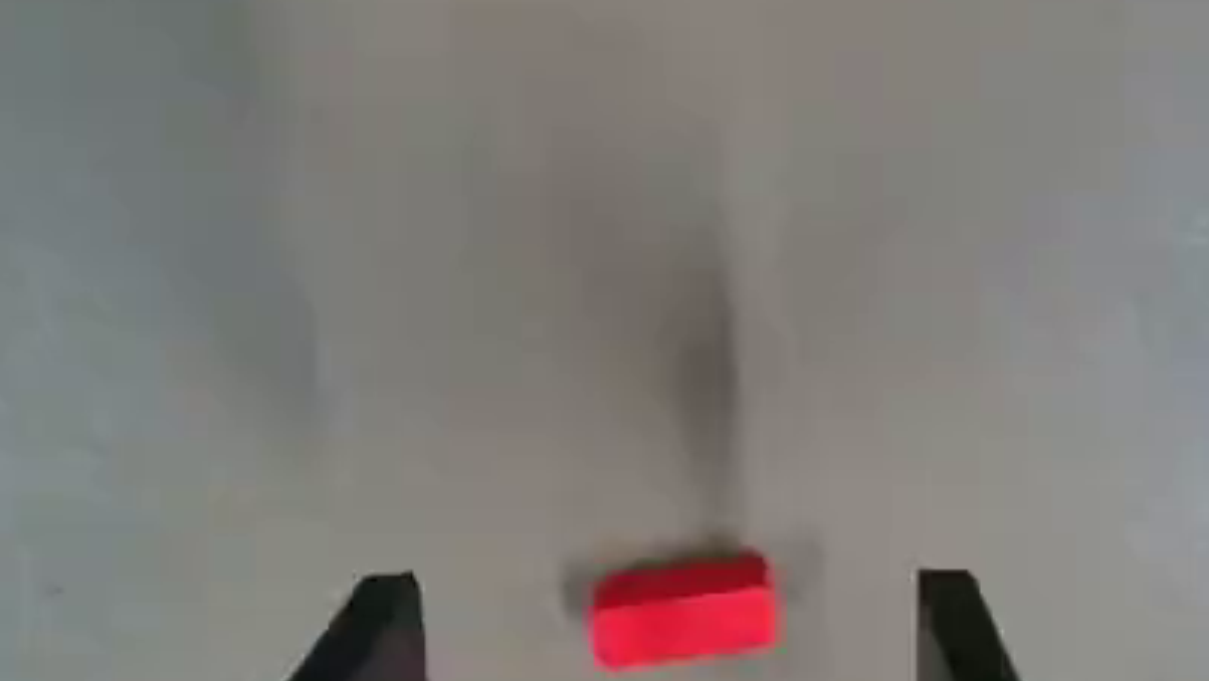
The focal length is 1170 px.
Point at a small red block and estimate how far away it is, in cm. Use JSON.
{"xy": [710, 604], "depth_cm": 19.8}
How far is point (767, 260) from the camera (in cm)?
19.6
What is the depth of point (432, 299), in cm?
19.9
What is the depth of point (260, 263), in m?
0.198
